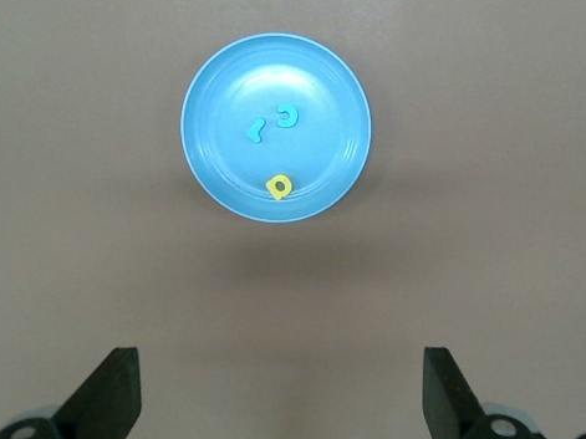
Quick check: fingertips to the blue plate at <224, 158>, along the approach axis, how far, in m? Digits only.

0.363

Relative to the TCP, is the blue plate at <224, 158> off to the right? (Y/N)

N

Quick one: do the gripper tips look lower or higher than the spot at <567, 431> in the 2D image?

higher

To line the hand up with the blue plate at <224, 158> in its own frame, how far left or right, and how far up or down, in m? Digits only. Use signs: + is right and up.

[-0.087, 0.049]

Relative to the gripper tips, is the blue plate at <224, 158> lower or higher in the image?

higher

